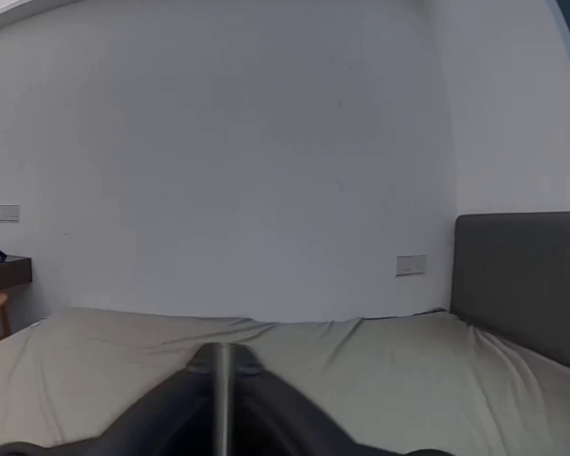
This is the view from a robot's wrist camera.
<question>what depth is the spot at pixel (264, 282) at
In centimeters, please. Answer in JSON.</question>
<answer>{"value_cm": 137.8}</answer>
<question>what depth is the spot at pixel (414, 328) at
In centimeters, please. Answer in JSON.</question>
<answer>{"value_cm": 126.2}</answer>
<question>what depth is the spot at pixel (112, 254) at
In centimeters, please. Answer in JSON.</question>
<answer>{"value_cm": 129.2}</answer>
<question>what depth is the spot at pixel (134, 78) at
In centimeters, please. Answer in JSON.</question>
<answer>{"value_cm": 127.5}</answer>
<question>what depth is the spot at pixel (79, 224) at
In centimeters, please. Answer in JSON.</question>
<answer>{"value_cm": 126.6}</answer>
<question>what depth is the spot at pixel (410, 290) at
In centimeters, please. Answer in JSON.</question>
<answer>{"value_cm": 146.1}</answer>
